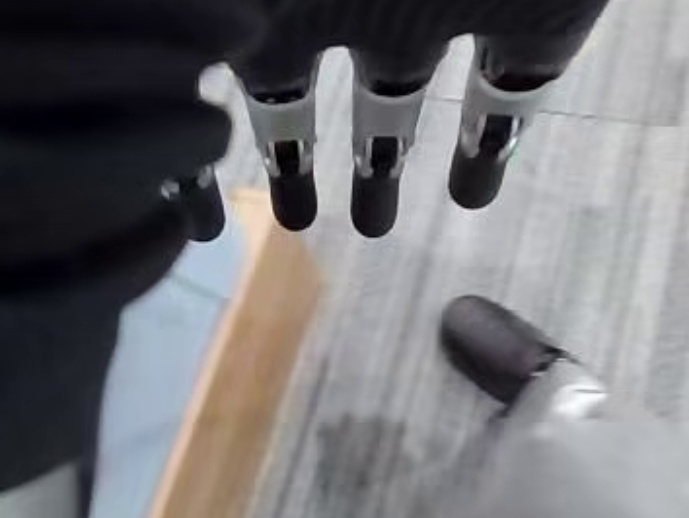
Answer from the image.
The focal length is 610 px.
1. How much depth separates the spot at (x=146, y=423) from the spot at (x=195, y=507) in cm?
Depth difference is 10.8 cm.
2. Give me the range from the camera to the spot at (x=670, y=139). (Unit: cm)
Somewhere near 64.5 cm.
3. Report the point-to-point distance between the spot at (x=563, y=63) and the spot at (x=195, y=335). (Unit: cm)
Close to 33.9 cm.
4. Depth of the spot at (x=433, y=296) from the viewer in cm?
About 62.0 cm from the camera.
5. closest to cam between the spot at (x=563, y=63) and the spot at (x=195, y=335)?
The spot at (x=563, y=63).
